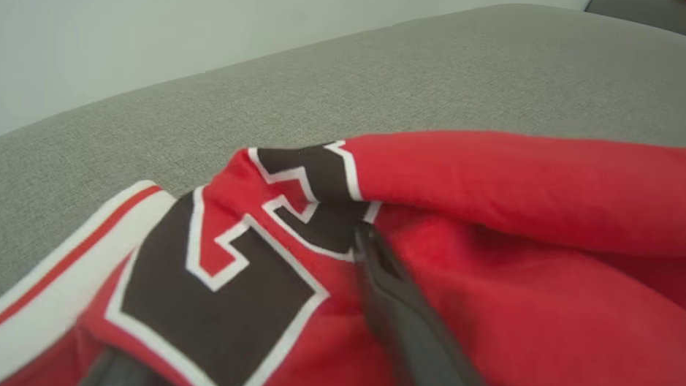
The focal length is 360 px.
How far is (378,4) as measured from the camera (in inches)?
21.13

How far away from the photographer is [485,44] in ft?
1.21

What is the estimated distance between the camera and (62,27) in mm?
289

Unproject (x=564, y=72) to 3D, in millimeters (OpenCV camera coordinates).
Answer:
(181, -99, 324)

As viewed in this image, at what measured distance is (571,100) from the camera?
276mm

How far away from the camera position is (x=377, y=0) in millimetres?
531

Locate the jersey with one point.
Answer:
(562, 188)

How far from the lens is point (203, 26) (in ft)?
1.24

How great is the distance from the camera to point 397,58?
12.50 inches

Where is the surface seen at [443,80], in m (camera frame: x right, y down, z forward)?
(0.074, -0.084, 0.286)

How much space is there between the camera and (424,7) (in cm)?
60.2

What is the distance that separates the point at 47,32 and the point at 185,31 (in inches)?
4.89

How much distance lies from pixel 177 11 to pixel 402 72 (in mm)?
234
